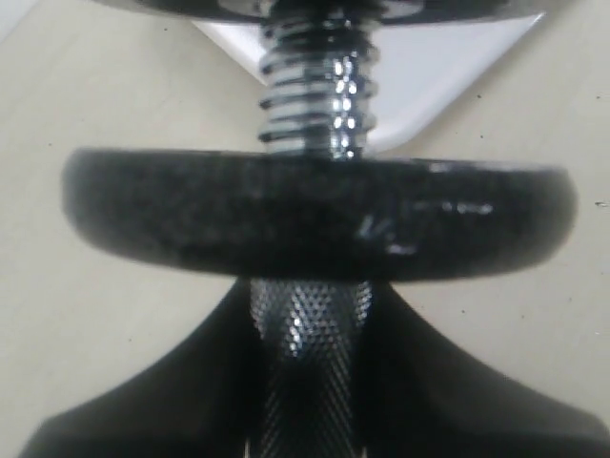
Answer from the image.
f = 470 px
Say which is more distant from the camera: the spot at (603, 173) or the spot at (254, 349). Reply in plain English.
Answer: The more distant is the spot at (603, 173).
